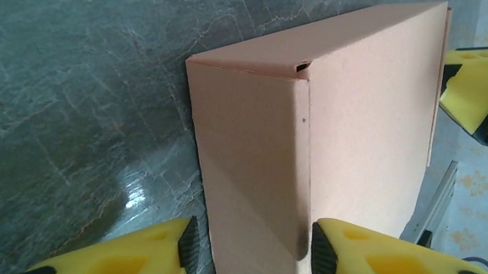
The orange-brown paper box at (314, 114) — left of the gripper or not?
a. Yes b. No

b

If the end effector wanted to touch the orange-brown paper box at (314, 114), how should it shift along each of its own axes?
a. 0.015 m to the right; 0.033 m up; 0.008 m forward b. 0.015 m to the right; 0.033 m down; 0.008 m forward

a

